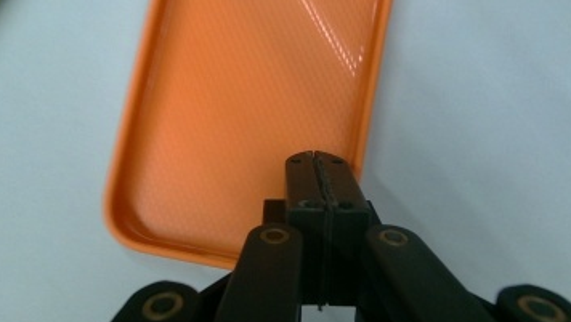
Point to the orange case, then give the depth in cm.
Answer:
(246,96), 11.3 cm

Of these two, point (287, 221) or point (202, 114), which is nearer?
point (287, 221)

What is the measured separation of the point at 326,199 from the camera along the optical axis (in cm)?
7.5

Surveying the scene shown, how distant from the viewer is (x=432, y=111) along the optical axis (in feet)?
0.38

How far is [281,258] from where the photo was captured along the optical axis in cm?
6.1

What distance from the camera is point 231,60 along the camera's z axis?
114 millimetres

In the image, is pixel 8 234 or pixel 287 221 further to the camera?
pixel 8 234

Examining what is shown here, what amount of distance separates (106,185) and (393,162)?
0.09m

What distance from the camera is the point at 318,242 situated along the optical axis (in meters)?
0.07

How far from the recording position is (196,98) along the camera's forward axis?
11.3cm

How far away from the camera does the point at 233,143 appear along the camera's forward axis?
112 millimetres

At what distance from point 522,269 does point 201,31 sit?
13.0cm

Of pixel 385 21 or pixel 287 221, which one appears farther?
pixel 385 21

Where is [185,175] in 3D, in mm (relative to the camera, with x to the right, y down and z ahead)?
(-32, 5, 111)

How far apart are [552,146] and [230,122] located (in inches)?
4.22

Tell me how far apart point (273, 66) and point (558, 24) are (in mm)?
100

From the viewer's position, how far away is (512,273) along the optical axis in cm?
11.3

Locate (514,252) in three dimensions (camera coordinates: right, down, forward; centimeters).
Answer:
(7.3, 2.9, 11.3)
